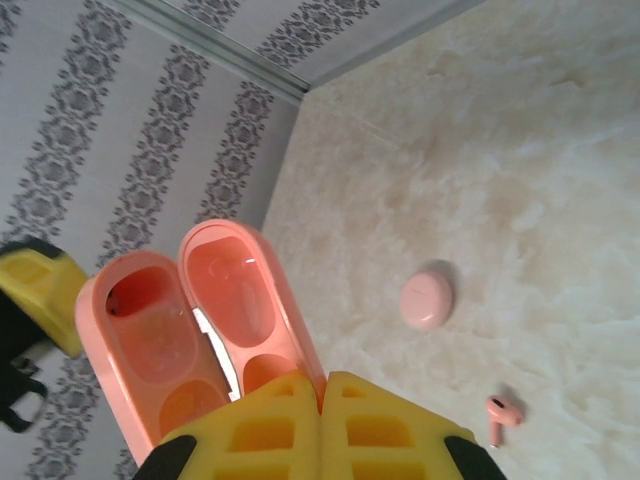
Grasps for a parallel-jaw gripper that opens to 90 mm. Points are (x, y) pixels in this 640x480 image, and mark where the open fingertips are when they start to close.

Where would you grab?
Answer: [[420, 343], [443, 262]]

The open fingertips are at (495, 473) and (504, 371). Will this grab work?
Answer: Yes

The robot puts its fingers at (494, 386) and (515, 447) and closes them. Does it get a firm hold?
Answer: Yes

